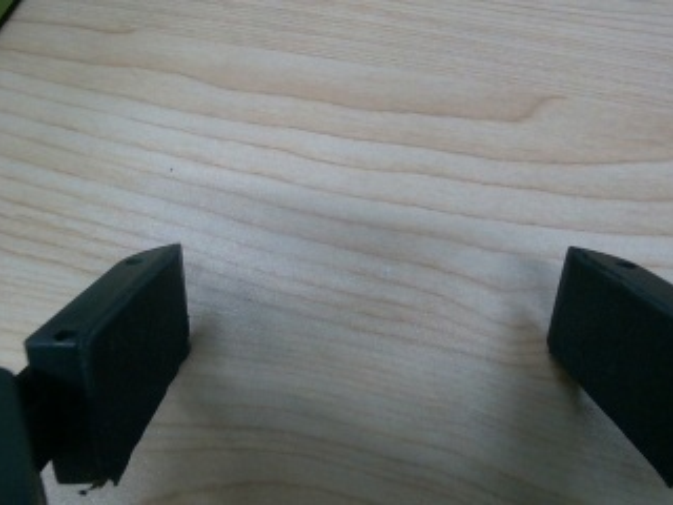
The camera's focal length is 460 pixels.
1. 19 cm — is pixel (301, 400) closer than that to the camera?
Yep.
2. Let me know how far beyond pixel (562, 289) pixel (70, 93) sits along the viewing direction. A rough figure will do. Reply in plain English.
5 cm.
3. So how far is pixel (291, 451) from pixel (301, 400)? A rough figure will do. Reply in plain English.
~1 cm
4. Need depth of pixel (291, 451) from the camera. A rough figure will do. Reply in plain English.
9 cm, roughly.
